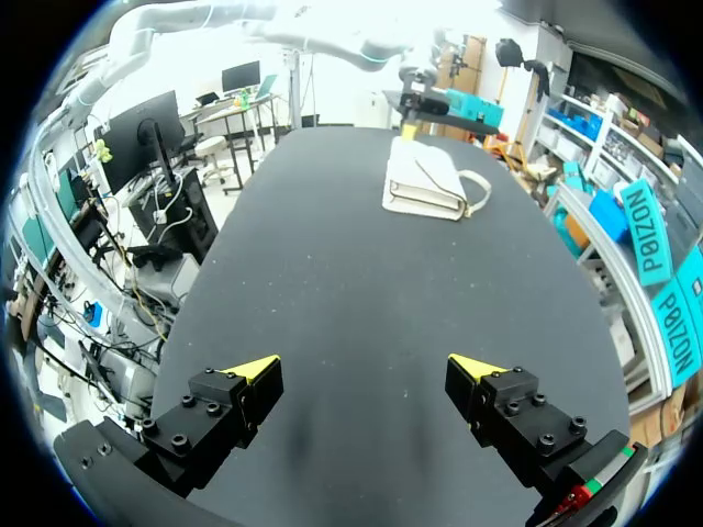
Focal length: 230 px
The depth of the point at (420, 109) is 16in.
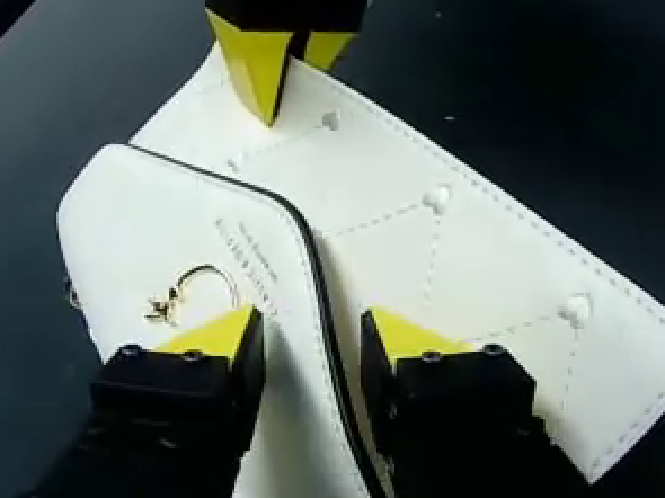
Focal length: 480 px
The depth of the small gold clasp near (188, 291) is 6in.
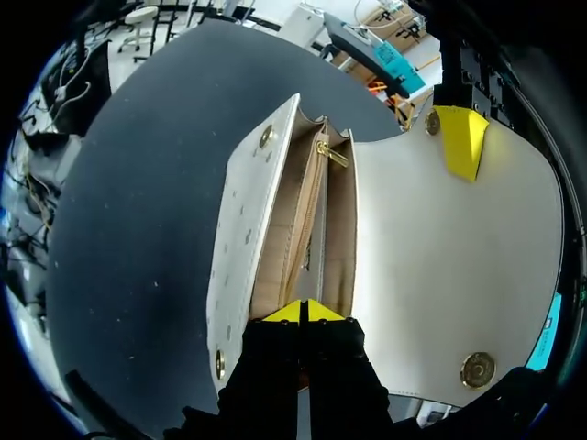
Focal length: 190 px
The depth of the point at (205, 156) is 8in.
